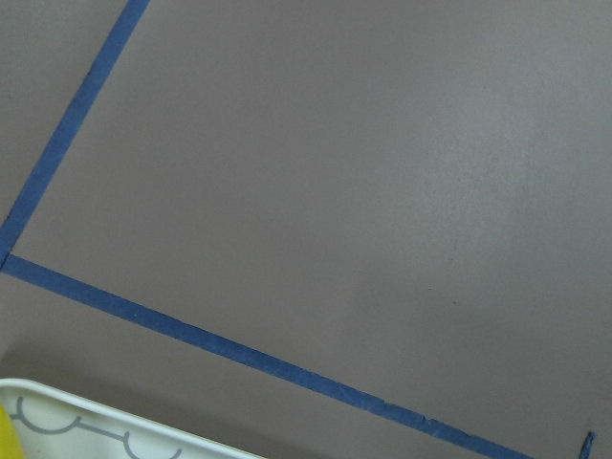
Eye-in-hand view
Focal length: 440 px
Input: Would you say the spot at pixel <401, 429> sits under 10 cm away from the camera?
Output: No
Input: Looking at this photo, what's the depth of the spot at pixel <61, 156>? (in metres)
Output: Roughly 0.236 m
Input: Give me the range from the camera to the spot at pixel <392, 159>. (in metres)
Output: Roughly 0.294 m
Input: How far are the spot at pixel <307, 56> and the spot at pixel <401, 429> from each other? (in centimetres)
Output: Roughly 24.3 cm
